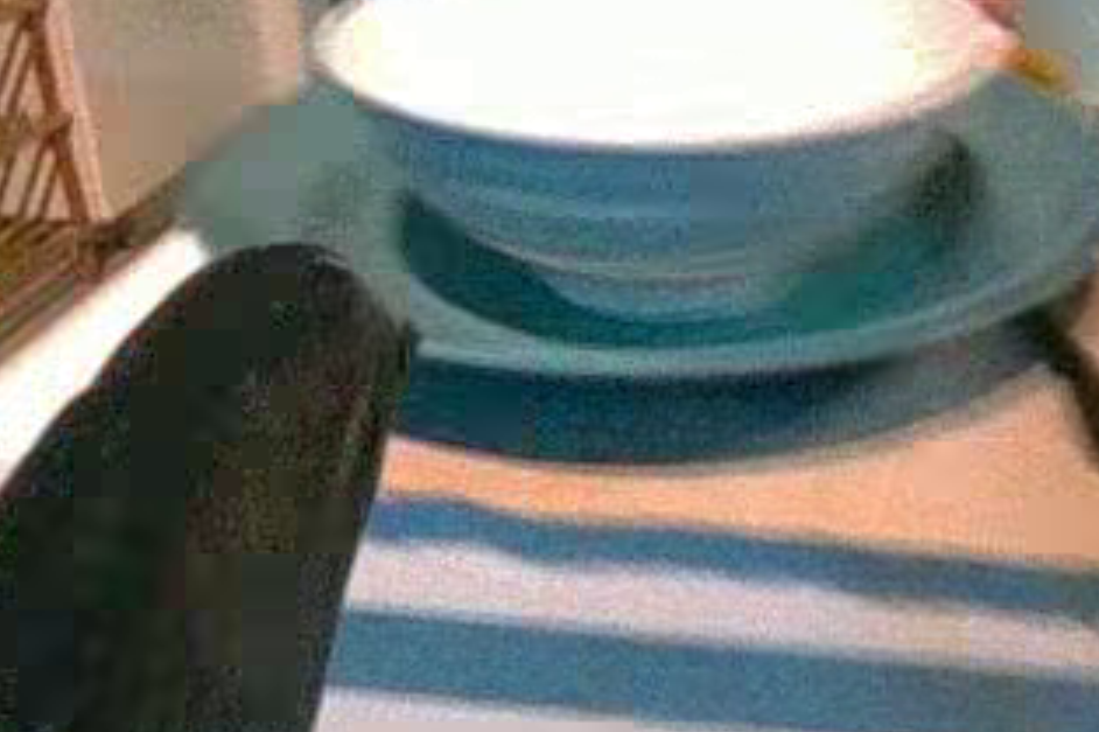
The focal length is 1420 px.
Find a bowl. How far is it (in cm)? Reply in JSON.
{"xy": [663, 190], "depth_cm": 27.4}
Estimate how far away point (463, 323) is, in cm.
31.4
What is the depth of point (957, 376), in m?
0.311
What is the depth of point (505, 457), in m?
0.285
